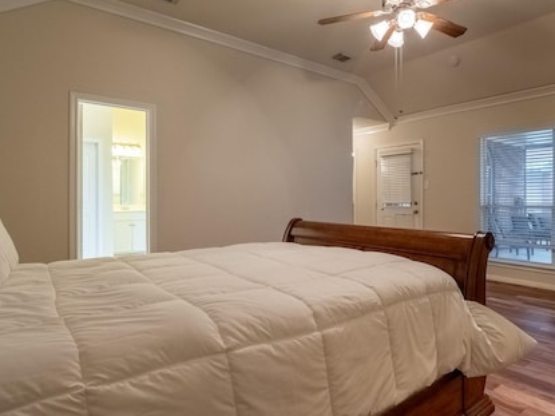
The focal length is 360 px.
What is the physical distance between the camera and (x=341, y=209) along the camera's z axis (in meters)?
5.05

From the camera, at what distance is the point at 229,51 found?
409 centimetres

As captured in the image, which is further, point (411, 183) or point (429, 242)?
point (411, 183)

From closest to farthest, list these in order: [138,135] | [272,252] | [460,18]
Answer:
[272,252]
[460,18]
[138,135]

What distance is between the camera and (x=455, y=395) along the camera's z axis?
158 centimetres

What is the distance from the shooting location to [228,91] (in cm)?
411

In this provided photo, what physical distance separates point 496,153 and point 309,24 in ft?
10.0

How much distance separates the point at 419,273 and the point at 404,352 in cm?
34

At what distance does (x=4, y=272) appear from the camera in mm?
1645

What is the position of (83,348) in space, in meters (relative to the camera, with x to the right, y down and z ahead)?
(-0.43, 0.31, 0.90)

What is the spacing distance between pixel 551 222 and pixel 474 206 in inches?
38.1

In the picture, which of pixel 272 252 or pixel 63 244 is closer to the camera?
pixel 272 252

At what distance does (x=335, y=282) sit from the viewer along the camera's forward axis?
1379 mm

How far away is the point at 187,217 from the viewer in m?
3.89

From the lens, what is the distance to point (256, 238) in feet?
14.2

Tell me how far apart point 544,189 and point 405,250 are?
11.6 feet

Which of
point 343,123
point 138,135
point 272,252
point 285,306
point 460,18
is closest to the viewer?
point 285,306

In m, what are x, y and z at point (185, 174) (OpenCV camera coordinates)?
(-0.91, -0.36, 3.87)

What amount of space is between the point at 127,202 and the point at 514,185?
5.81 m

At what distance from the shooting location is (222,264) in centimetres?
185

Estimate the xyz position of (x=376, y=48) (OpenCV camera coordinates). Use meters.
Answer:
(0.86, -1.38, 2.99)

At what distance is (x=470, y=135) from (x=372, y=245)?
3.68 metres

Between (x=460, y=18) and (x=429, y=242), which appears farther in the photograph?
(x=460, y=18)
